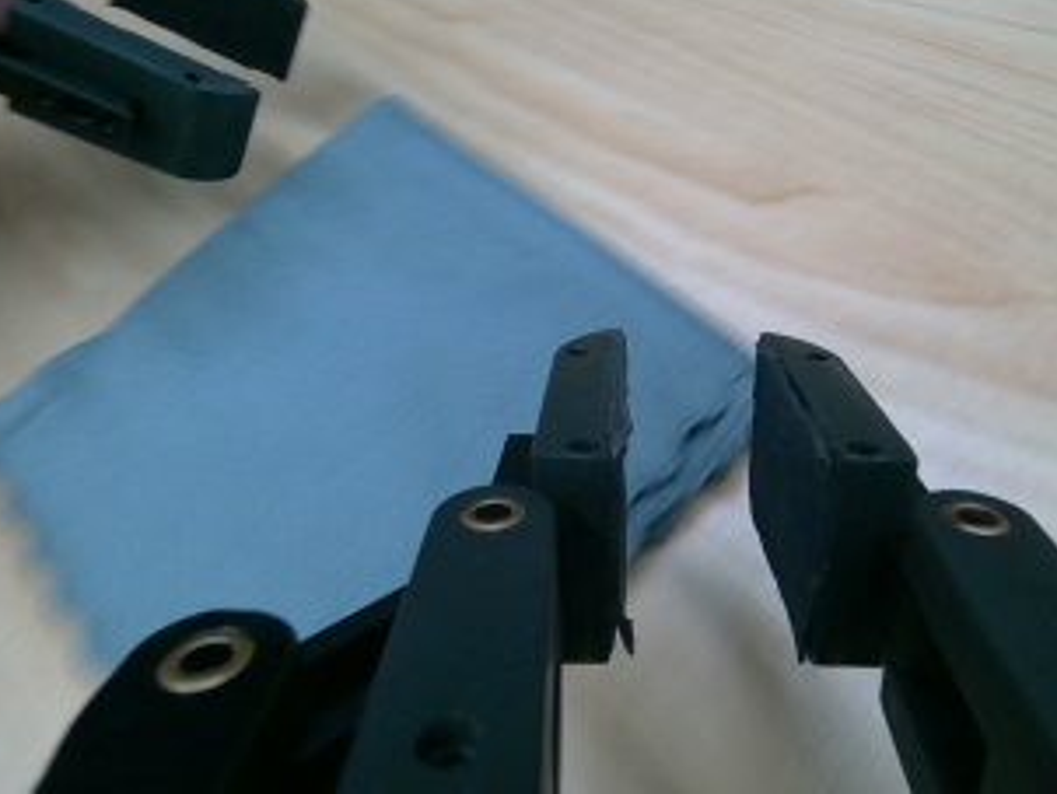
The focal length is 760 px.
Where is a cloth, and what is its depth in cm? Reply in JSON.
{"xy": [229, 452], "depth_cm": 15.5}
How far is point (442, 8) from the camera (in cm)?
24.4
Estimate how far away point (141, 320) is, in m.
0.180
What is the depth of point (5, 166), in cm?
22.3
